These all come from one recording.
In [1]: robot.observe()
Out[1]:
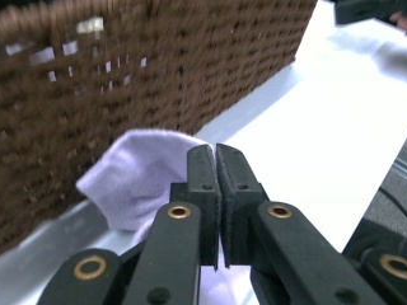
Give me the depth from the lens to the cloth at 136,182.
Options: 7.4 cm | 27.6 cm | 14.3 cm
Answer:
14.3 cm
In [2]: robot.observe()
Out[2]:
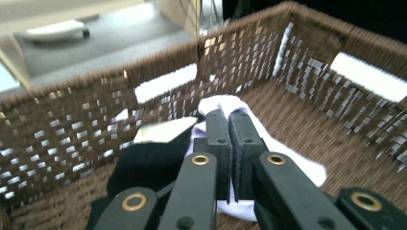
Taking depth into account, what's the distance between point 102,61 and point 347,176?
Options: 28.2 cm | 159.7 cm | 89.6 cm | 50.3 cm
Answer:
159.7 cm
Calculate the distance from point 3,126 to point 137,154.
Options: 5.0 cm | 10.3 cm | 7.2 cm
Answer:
10.3 cm
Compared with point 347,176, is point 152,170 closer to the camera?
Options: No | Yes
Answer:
Yes
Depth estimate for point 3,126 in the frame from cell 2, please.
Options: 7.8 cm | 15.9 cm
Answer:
15.9 cm
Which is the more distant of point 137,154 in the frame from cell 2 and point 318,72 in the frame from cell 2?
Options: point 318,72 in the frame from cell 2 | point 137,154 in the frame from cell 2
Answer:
point 318,72 in the frame from cell 2
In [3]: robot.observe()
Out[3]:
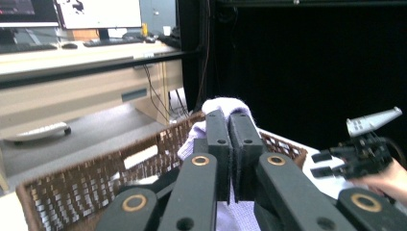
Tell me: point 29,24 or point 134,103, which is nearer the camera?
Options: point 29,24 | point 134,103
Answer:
point 29,24
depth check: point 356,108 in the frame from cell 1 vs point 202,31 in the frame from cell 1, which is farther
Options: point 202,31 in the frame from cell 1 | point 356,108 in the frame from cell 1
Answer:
point 356,108 in the frame from cell 1
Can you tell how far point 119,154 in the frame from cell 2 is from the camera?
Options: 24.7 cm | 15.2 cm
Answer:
24.7 cm
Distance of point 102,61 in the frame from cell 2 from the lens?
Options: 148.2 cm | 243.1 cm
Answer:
148.2 cm
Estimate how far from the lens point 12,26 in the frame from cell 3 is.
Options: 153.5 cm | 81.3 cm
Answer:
153.5 cm
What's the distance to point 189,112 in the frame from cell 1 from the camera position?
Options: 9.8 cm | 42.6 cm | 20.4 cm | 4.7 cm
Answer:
20.4 cm
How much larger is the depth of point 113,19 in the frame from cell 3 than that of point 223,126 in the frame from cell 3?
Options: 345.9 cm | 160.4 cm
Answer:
160.4 cm
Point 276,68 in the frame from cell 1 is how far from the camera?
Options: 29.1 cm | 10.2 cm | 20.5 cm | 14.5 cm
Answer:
29.1 cm
